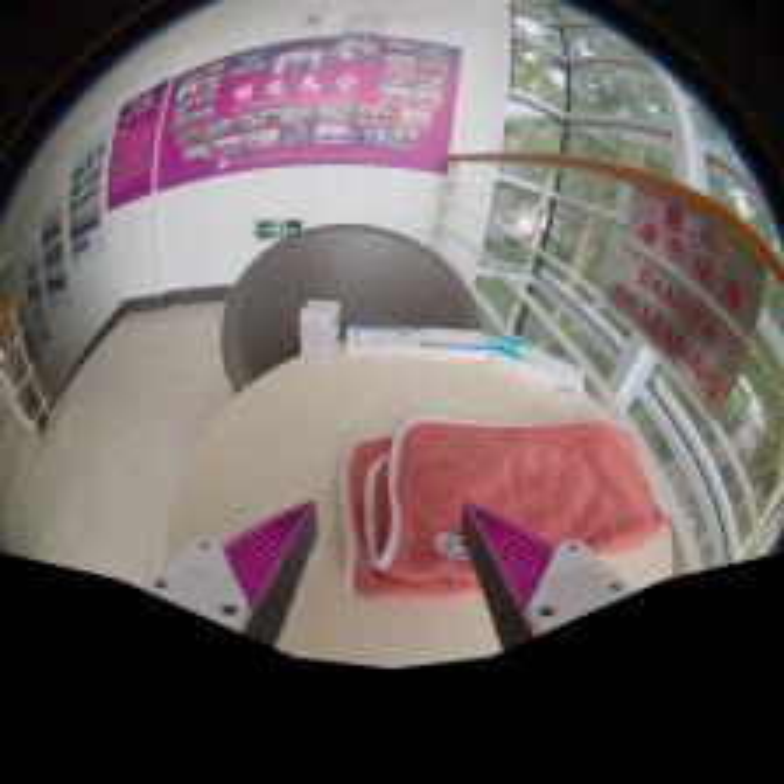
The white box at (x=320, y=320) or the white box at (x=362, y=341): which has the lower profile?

white box at (x=362, y=341)

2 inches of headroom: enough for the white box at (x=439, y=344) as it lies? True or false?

True

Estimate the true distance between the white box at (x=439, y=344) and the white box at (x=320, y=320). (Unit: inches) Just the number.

7.0

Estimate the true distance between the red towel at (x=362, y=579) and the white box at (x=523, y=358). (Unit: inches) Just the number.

15.1

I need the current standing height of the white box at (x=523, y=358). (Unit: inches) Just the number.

1.0

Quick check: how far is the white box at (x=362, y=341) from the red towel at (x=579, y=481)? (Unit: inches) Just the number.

13.2

